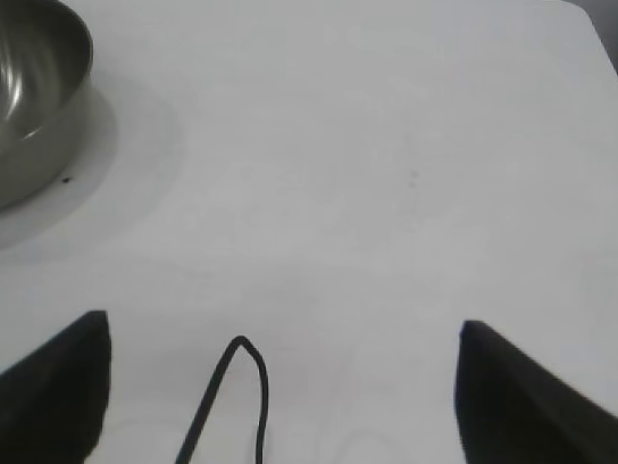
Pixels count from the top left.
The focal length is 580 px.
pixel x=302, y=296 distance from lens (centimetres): 38.9
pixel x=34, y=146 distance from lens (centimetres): 36.9
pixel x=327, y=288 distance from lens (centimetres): 39.4
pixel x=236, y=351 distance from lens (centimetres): 36.2
